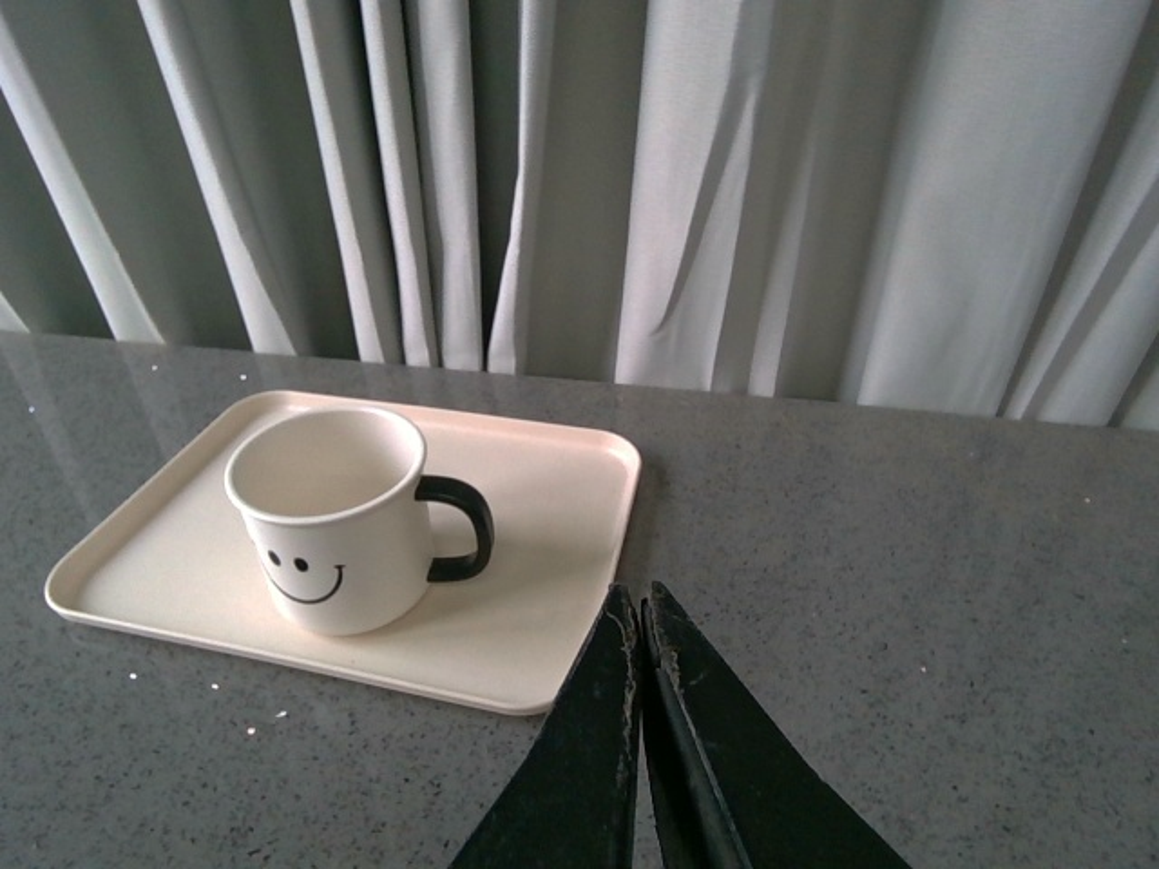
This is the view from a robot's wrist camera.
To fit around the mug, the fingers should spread 0.09 meters.
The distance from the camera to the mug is 0.40 meters.
